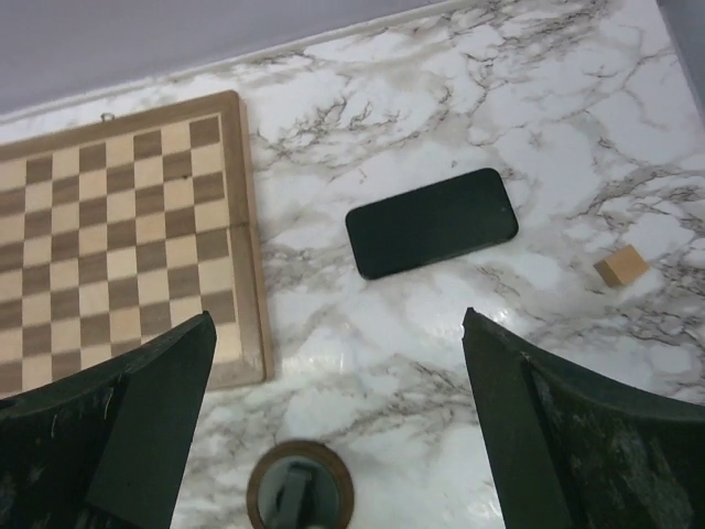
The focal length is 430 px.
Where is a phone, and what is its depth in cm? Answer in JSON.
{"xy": [458, 215], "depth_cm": 39.1}
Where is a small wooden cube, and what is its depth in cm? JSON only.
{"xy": [620, 269], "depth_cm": 34.6}
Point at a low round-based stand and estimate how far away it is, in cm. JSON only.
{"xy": [300, 487], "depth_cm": 34.6}
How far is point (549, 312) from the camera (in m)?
0.37
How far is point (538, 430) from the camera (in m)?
0.09
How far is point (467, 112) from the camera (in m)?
0.42
